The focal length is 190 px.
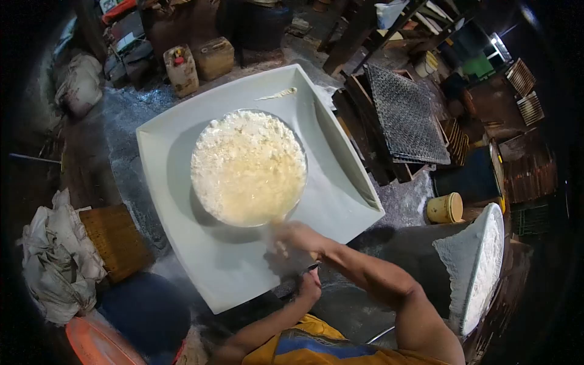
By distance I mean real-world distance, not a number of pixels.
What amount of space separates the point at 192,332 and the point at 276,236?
1.366m

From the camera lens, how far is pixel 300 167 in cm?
50.5

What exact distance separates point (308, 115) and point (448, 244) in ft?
3.560

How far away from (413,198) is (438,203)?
0.351m

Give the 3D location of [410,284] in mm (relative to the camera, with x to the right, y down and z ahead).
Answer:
(236, 201, 289)

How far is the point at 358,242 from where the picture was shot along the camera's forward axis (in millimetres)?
1486

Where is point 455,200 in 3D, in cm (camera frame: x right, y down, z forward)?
(181.1, 16.9, 153.3)

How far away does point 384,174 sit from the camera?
2.873 feet

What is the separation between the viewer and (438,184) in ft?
6.264

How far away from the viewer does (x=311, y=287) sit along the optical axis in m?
0.407

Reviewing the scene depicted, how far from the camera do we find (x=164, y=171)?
0.418 m

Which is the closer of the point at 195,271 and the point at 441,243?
the point at 195,271

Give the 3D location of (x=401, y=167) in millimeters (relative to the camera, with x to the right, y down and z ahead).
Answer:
(486, -85, 755)

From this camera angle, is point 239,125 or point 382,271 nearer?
point 382,271

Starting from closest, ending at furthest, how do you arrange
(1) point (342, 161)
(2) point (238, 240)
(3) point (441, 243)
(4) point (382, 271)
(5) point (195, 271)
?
(4) point (382, 271) < (5) point (195, 271) < (2) point (238, 240) < (1) point (342, 161) < (3) point (441, 243)

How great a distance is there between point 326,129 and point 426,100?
85.8 cm

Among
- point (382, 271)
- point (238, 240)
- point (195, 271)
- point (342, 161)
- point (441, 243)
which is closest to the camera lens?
point (382, 271)

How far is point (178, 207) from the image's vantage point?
426mm

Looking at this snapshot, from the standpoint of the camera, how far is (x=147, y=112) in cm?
121.2

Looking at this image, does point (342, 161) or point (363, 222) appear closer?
point (363, 222)

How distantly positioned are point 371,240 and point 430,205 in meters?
1.054

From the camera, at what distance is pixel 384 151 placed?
814 mm

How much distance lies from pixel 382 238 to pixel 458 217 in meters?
1.131
